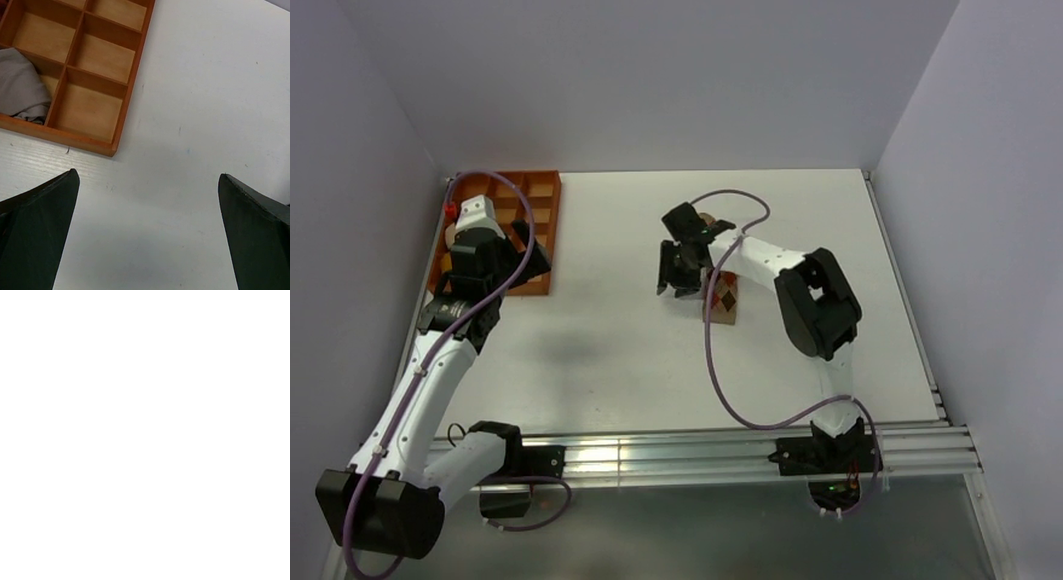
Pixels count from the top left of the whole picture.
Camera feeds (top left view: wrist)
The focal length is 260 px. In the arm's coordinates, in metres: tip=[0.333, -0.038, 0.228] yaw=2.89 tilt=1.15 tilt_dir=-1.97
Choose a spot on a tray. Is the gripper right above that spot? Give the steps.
Tray: at (127, 96)
Going straight down, the gripper lands at: (105, 197)
Offset right in the picture ≈ 0.015 m
Offset up in the picture ≈ 0.128 m
Picture right, in the arm's axes = (cos(yaw), sin(yaw)) = (cos(2.89), sin(2.89)) = (-0.969, 0.249)
Picture up, in the arm's axes = (-sin(yaw), cos(yaw)) = (-0.249, -0.969)
Move = offset right × picture right + offset up × picture up = 0.015 × (-0.969, 0.249) + 0.128 × (-0.249, -0.969) = (-0.046, -0.120) m
Goal = tip + move = (0.333, -0.038) + (-0.046, -0.120) = (0.287, -0.158) m
Length of the move = √((-0.046)² + (-0.120)²) = 0.129 m
Lined up (within 0.02 m)? 0.129 ≥ 0.02, so no
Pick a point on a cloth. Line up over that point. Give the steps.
Cloth: at (11, 87)
Going straight down, the gripper lands at: (105, 197)
Offset right in the picture ≈ -0.123 m
Offset up in the picture ≈ 0.120 m
Picture right, in the arm's axes = (cos(yaw), sin(yaw)) = (cos(2.89), sin(2.89)) = (-0.969, 0.249)
Picture up, in the arm's axes = (-sin(yaw), cos(yaw)) = (-0.249, -0.969)
Move = offset right × picture right + offset up × picture up = -0.123 × (-0.969, 0.249) + 0.120 × (-0.249, -0.969) = (0.089, -0.147) m
Goal = tip + move = (0.333, -0.038) + (0.089, -0.147) = (0.422, -0.185) m
Length of the move = √(0.089² + (-0.147)²) = 0.172 m
Lined up before moving (within 0.02 m)? 0.172 ≥ 0.02, so no
